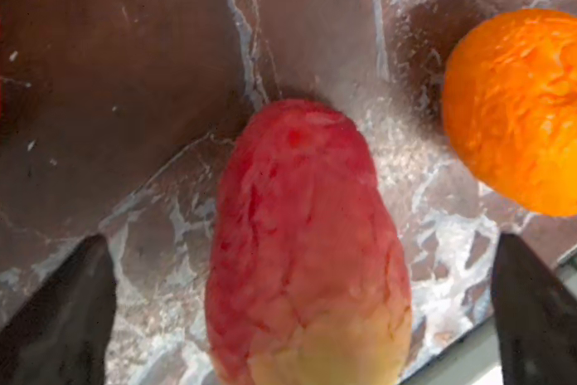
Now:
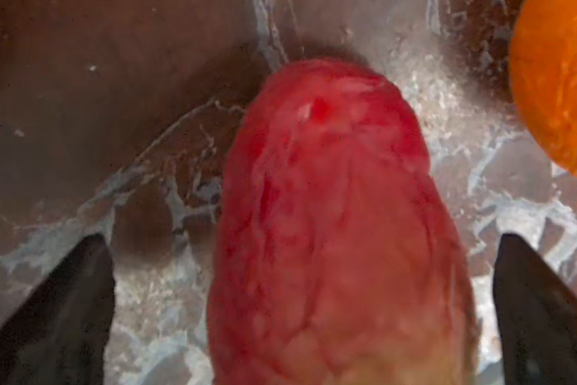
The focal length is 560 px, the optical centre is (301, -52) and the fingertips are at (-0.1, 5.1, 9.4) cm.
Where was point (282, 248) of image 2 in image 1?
[264, 237]
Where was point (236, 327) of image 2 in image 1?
[229, 299]
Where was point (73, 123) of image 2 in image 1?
[97, 153]
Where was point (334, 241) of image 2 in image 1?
[303, 233]
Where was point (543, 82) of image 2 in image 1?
[462, 112]
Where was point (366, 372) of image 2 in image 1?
[325, 324]
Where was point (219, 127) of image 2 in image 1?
[213, 156]
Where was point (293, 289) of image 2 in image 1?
[272, 266]
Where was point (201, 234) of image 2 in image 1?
[197, 245]
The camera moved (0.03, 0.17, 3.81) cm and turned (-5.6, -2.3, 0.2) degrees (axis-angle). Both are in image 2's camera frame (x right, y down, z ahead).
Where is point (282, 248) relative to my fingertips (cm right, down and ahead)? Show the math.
Same point in image 1: (264, 237)
Lens distortion: small
With the camera's turn undone = (264, 237) rotated by (5.6, 2.3, -0.2) degrees = (289, 170)
Parallax in y = 170 - 248 = -78 px
Pixels from centre = 170 - (-52) = 222 px
Depth = (focal length · move down - pixels from centre · move ahead) / parallax = (560 · 0.17 - 222 · 3.81) / (-78) = (95.2 - 845.82) / (-78) = -750.62 / (-78) = 9.6 cm
Right of the camera ≈ -0.3 cm
Down from the camera ≈ 4.8 cm
Offset = (right, down, depth) - fingertips = (-0.3, 4.8, 9.6) - (-0.1, 5.1, 9.4) = (-0.2, -0.3, 0.2) cm
Between the fingers? yes
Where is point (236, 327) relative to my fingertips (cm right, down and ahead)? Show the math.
Same point in image 1: (229, 299)
Lens distortion: small
With the camera's turn undone = (229, 299) rotated by (5.6, 2.3, -0.2) degrees = (256, 226)
Parallax in y = 226 - 327 = -101 px
Pixels from centre = 226 - (-52) = 278 px
Depth = (focal length · move down - pixels from centre · move ahead) / parallax = (560 · 0.17 - 278 · 3.81) / (-101) = (95.2 - 1059.18) / (-101) = -963.98 / (-101) = 9.5 cm
Right of the camera ≈ -1.1 cm
Down from the camera ≈ 6.0 cm
Offset = (right, down, depth) - fingertips = (-1.1, 6.0, 9.5) - (-0.1, 5.1, 9.4) = (-1.0, 0.9, 0.1) cm
Between the fingers? yes
